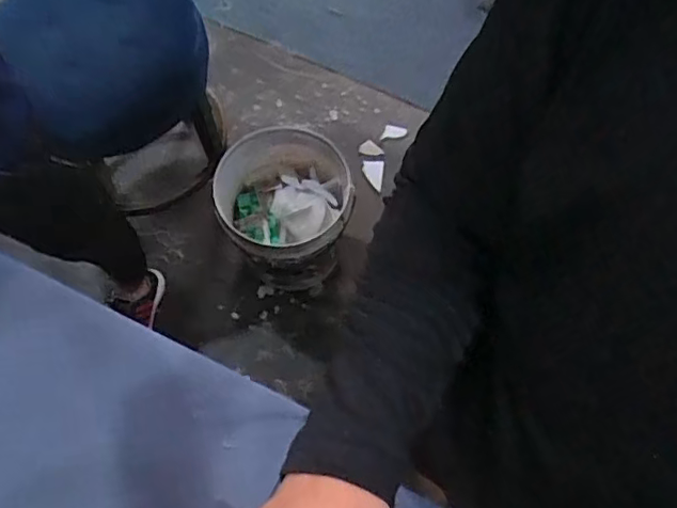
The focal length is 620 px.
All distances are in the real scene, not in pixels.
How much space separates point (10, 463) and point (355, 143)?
1.204m

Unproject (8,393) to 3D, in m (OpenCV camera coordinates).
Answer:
(-0.409, 0.173, 0.767)

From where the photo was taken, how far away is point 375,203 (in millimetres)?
1640

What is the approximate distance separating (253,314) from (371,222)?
15.43 inches

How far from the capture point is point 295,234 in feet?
4.803

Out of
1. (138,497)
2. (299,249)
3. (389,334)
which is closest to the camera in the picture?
(389,334)

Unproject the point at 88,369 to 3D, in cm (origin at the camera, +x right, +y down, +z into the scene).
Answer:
(-31.4, 14.5, 77.6)

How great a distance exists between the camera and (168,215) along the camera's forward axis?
1642 millimetres

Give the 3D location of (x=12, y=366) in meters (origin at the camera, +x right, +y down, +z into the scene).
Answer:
(-0.407, 0.140, 0.773)

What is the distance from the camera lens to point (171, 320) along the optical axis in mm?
1600

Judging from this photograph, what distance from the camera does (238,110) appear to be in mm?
1786

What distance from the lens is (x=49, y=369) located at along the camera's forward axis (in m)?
0.775

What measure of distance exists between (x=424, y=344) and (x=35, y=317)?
59.2cm

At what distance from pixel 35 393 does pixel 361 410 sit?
0.577 m

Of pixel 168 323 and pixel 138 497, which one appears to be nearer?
pixel 138 497

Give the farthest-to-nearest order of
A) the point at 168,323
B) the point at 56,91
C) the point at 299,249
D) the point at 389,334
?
the point at 168,323 > the point at 299,249 > the point at 56,91 > the point at 389,334

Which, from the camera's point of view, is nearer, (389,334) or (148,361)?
(389,334)

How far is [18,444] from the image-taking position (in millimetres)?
749

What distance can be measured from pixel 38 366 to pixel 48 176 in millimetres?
275

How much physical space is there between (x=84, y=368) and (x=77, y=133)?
677 millimetres

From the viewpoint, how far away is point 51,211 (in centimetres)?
96.5

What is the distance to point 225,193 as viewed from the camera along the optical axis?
1.408 m

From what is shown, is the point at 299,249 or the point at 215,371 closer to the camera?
the point at 215,371
